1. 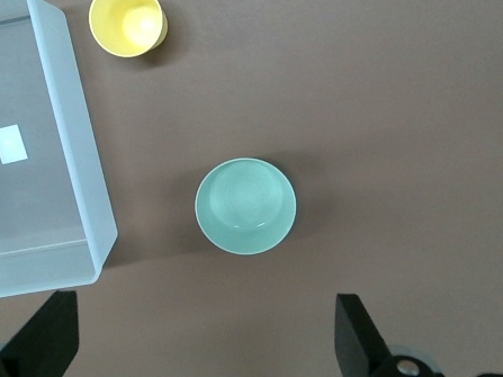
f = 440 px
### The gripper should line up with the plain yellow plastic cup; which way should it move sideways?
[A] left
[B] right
[A]

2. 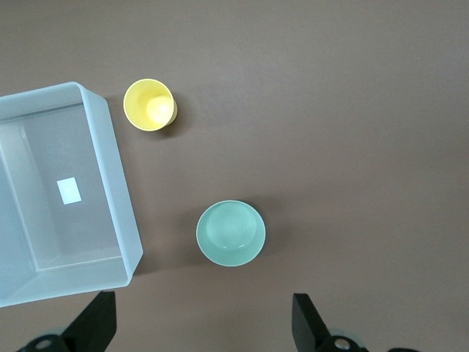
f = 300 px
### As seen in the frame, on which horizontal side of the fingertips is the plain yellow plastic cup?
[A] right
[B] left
[B]

